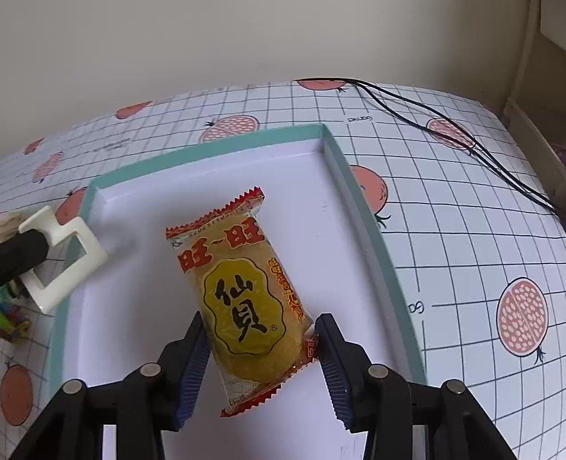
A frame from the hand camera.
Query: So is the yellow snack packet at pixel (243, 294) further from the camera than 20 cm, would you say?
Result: No
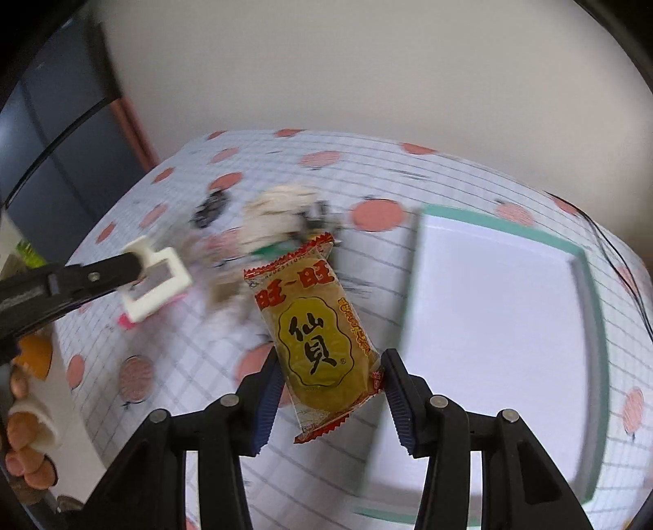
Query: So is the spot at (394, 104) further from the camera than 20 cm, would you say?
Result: Yes
